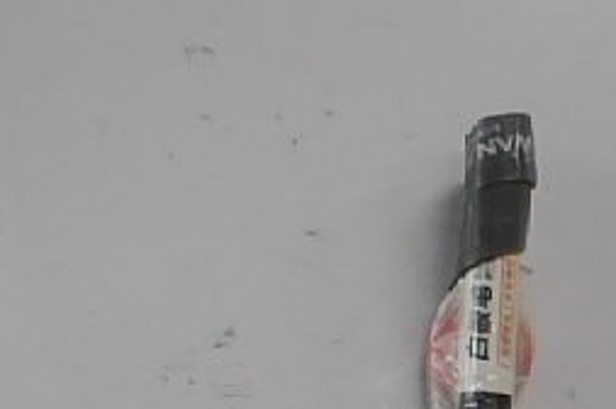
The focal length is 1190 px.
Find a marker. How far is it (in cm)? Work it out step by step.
Position in the image: (497, 147)
Opposite edges: (460, 340), (518, 344)
Size in the image = sqrt((518 - 460)^2 + (344 - 340)^2) = 58 px
Physical size: about 1.6 cm
Distance from the camera = focal length * physical size / size in the image = 1190 * 1.6 / 58 = 32.8 cm
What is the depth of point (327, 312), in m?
0.35
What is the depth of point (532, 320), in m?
0.35
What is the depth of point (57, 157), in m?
0.36
